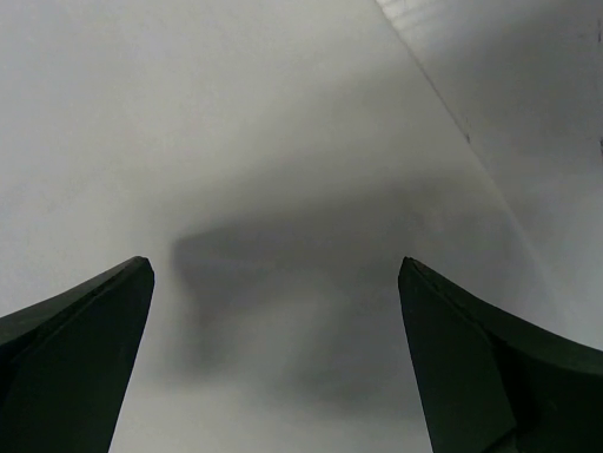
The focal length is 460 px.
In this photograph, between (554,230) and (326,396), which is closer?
(554,230)

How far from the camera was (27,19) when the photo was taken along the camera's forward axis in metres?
0.14

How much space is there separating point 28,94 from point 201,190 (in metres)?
0.07

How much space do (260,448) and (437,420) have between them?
9.7cm

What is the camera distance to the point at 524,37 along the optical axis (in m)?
0.13

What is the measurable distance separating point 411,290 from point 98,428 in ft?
0.30

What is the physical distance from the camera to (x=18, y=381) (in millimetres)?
78

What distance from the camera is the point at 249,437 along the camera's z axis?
18.5 centimetres

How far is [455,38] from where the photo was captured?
13.4cm

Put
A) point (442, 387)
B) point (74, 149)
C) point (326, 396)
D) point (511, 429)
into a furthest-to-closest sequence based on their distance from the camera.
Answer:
1. point (326, 396)
2. point (74, 149)
3. point (442, 387)
4. point (511, 429)

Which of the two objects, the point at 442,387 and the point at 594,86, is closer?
the point at 442,387

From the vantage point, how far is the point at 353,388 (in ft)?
0.57

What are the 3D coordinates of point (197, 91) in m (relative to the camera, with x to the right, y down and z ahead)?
(-0.033, -0.043, 0.146)

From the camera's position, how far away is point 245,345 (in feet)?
0.56

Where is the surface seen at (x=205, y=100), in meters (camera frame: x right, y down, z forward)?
(-0.031, -0.040, 0.147)

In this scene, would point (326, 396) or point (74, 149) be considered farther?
point (326, 396)

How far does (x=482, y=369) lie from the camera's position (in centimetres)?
8.7

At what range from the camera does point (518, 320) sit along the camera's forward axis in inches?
3.77

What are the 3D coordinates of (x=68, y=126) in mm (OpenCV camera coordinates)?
(-79, -34, 153)

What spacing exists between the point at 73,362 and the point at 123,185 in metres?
0.07

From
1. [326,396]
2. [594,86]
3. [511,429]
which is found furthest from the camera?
[326,396]

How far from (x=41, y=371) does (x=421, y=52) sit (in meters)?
0.13

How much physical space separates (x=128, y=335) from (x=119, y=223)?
0.05 m
